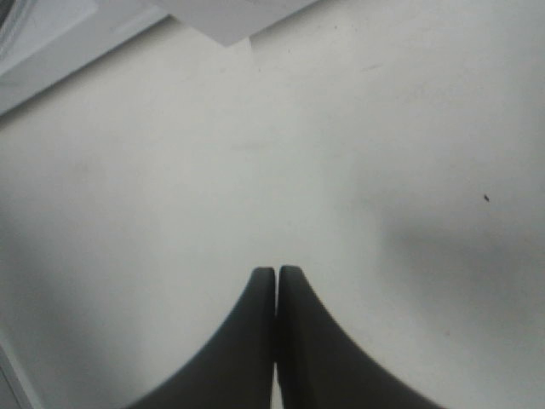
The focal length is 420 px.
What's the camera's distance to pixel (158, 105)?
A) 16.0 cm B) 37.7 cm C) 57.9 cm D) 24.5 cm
D
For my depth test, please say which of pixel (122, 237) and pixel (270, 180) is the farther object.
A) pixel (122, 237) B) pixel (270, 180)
A
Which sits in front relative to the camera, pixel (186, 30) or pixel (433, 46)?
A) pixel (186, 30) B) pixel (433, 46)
B
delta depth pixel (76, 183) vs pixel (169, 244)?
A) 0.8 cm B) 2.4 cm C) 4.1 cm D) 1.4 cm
C
